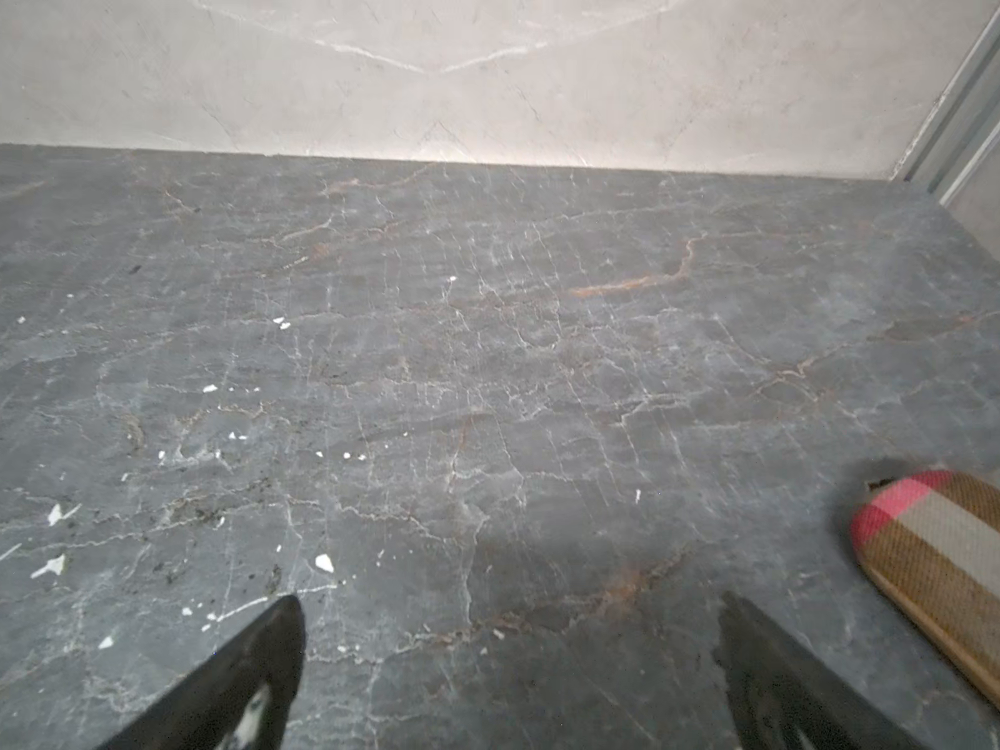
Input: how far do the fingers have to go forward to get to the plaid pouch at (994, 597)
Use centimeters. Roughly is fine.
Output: Counting only the direction the gripper points, the plaid pouch at (994, 597) is ahead of the jaw tips by 3 centimeters.
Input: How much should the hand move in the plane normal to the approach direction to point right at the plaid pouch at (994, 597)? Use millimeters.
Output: The sideways and vertical offset from the gripper's axis to the plaid pouch at (994, 597) is 151 millimeters right and 31 millimeters down.
